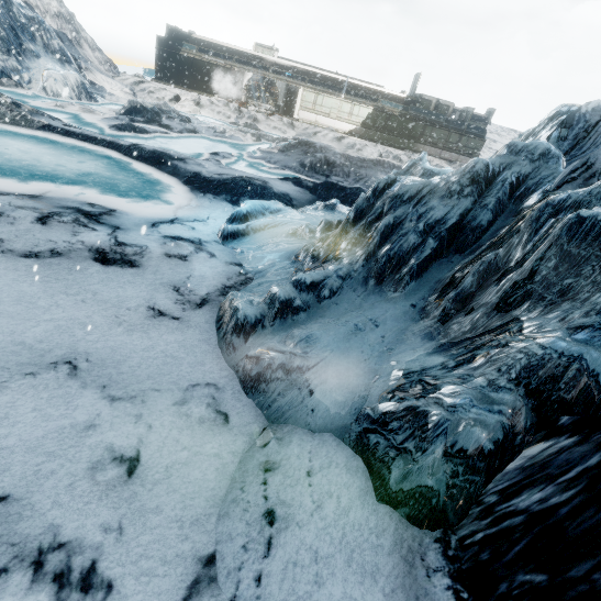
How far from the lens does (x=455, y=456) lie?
134 inches

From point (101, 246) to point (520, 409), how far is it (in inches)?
316

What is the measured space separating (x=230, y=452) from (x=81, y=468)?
1634 millimetres

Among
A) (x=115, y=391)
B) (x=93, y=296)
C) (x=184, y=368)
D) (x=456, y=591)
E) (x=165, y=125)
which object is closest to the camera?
(x=456, y=591)

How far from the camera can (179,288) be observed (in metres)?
7.16

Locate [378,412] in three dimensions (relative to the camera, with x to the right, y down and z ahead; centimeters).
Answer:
(91, 130, 413)

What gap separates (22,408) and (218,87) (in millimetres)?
36637

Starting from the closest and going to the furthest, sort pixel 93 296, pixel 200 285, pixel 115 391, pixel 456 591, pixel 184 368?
pixel 456 591 < pixel 115 391 < pixel 184 368 < pixel 93 296 < pixel 200 285

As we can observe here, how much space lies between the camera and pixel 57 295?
20.7ft

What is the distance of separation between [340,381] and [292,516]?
1.65 m

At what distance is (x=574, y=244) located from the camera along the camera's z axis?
369 centimetres

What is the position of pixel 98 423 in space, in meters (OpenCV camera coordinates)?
(-2.52, 1.52, 4.43)

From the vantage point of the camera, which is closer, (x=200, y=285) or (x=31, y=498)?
(x=31, y=498)

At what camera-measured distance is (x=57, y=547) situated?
10.7 feet

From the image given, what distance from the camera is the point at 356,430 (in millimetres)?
4249

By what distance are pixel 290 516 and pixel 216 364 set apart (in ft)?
8.99

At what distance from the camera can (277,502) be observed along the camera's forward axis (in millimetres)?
3873

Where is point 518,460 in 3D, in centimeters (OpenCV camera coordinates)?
(196, 144, 321)

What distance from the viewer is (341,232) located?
6720 millimetres

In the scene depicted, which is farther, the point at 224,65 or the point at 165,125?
the point at 224,65

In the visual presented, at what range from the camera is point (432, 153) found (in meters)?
34.2

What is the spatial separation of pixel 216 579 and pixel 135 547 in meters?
0.83

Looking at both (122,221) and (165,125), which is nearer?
(122,221)
